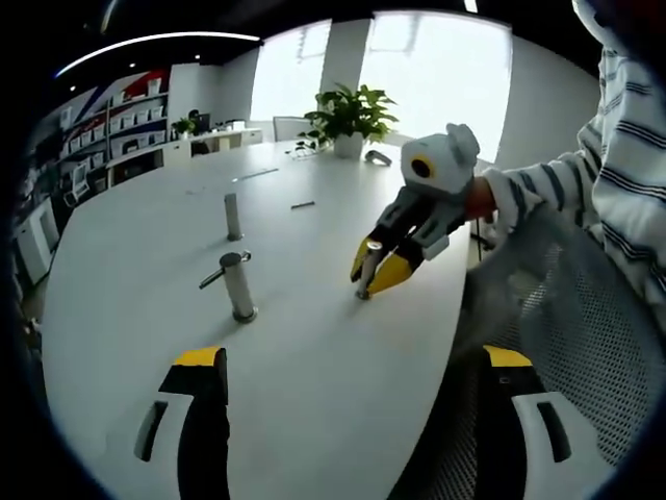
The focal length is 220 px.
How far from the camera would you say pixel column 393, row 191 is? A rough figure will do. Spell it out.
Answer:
five hundred seventy-four millimetres
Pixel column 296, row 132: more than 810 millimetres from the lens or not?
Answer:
yes
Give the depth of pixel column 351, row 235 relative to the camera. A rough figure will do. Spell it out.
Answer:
three hundred forty millimetres
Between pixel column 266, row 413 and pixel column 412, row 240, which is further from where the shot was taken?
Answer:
pixel column 412, row 240
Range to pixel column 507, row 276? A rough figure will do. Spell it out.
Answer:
two hundred twenty-five millimetres
